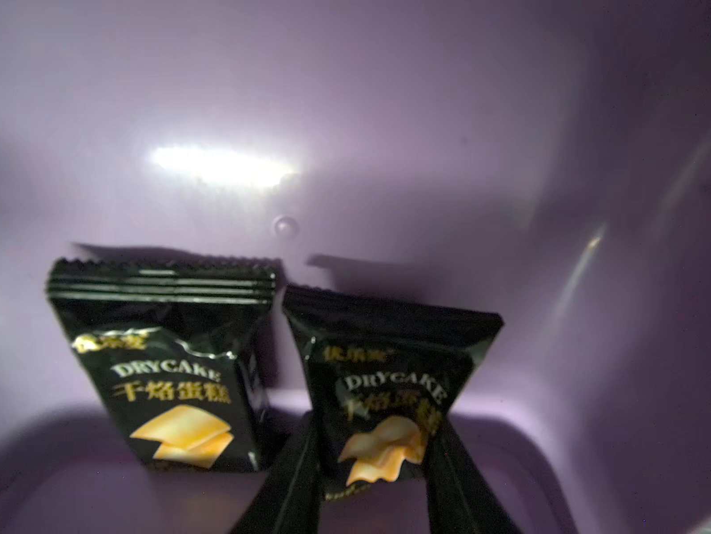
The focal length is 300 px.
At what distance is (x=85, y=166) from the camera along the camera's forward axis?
7.0cm

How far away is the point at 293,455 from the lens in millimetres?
74

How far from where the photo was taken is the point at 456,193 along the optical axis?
0.256ft

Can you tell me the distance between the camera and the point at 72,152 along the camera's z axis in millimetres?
69

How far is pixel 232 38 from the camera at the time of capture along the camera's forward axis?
0.197ft

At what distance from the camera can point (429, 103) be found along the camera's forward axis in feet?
0.22

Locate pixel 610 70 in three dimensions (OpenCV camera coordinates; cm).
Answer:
(5.6, -4.1, 6.5)

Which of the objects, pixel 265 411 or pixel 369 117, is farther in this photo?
pixel 265 411

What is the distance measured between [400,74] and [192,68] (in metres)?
0.04

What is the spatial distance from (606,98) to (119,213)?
0.395 ft

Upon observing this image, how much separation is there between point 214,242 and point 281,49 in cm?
4.7

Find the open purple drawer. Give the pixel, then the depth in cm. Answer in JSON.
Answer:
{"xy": [392, 115], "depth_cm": 6.8}

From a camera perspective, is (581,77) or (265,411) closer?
(581,77)

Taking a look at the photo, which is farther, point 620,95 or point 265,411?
point 265,411

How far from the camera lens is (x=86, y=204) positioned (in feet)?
0.24

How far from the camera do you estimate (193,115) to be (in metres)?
0.07

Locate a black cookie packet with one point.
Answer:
(385,393)

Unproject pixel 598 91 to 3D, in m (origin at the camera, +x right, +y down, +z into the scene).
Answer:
(0.055, -0.037, 0.067)

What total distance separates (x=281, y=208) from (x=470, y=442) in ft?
0.42
